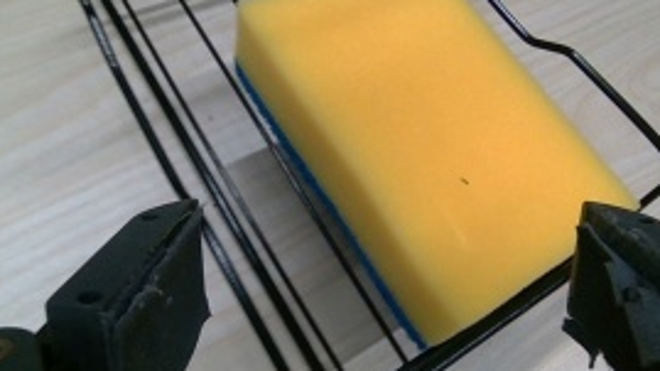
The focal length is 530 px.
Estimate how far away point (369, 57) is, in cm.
15.5
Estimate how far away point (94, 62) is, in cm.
21.4
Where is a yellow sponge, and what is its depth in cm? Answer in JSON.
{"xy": [423, 133], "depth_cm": 14.7}
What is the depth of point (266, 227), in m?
0.20
